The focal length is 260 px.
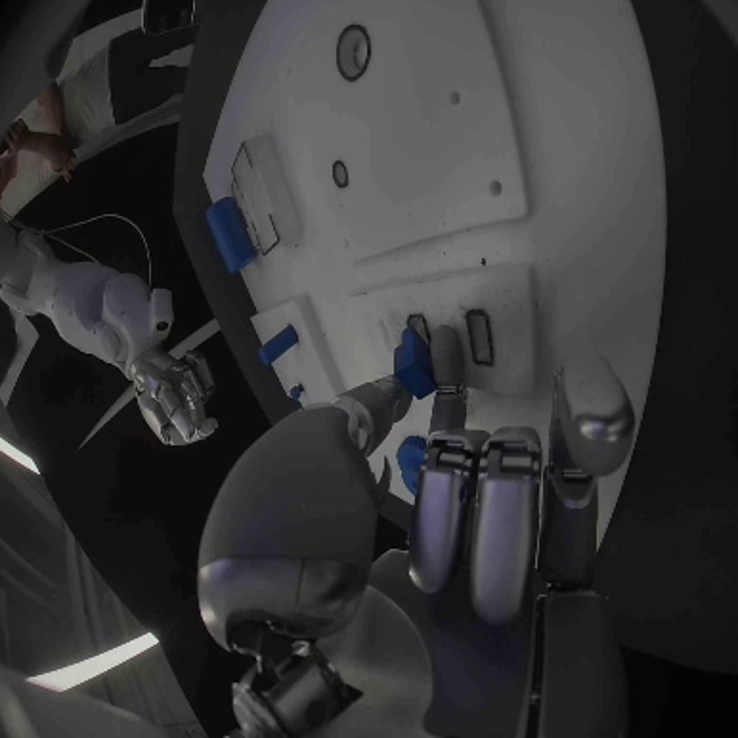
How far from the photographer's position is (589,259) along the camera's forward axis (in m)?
0.07

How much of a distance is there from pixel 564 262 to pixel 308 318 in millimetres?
193

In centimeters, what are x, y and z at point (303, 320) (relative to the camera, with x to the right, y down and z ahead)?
(-5.7, -3.4, 22.3)

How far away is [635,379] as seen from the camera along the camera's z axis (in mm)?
69

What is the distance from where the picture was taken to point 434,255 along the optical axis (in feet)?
0.39

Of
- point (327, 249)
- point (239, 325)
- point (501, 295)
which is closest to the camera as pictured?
point (501, 295)

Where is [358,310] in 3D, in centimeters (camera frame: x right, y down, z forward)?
(-0.7, -3.0, 16.9)

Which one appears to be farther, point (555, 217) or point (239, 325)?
point (239, 325)

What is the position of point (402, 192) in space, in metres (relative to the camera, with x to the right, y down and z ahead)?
(0.013, -0.063, 0.106)

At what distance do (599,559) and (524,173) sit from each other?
0.673 feet

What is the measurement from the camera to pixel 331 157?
124 mm

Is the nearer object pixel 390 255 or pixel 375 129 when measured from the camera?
pixel 375 129

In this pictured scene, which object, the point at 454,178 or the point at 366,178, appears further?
the point at 366,178

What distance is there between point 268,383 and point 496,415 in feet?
1.51

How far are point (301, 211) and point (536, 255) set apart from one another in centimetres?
15.6

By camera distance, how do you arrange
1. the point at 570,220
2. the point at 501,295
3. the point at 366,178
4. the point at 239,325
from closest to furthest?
the point at 570,220 < the point at 501,295 < the point at 366,178 < the point at 239,325

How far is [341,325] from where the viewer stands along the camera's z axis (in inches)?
8.24

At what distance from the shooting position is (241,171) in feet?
0.55

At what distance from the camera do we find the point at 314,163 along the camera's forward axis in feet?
0.44

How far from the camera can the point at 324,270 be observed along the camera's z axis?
190 mm

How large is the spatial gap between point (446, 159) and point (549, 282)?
0.180 feet

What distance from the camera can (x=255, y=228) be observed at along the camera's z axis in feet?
0.67

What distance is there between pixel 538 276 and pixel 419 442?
140 mm
